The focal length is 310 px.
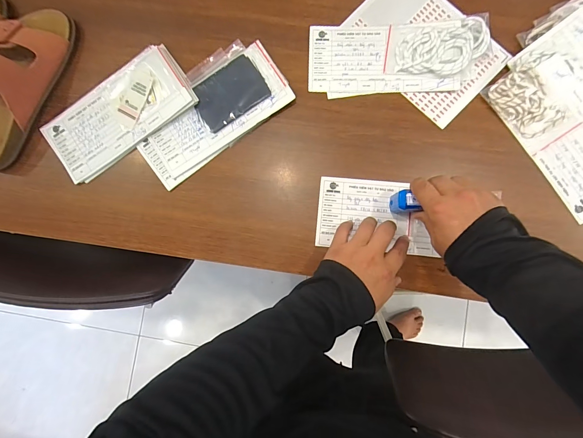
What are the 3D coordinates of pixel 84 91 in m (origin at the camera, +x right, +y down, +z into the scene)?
(-0.316, -0.195, 0.466)

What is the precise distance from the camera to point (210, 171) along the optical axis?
446 millimetres

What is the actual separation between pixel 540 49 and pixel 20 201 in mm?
784

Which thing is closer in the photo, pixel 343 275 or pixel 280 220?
pixel 343 275

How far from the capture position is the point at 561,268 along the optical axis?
0.852 feet

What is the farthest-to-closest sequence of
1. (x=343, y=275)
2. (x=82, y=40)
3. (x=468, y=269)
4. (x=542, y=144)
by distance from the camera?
(x=82, y=40) → (x=542, y=144) → (x=343, y=275) → (x=468, y=269)

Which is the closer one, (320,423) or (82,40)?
(320,423)

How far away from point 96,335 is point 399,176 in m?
1.24

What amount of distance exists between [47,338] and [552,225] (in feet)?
5.06

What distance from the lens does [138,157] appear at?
44.8cm

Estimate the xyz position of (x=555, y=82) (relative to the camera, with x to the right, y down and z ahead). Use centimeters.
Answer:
(34.9, -18.0, 40.4)

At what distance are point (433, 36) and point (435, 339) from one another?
100.0cm

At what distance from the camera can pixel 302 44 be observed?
44.8 cm

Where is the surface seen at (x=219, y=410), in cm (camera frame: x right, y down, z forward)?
(-5.8, 15.3, 24.3)

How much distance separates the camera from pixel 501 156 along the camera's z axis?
16.70 inches

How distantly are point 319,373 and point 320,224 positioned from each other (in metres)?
0.23

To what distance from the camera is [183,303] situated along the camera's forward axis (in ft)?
3.84

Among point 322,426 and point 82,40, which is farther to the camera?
point 82,40

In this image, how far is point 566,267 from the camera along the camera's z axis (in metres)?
0.26

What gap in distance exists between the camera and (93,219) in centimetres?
45.0

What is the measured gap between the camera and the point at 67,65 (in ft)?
1.55

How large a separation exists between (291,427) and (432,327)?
0.95 meters

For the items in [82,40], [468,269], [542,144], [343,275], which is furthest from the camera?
[82,40]
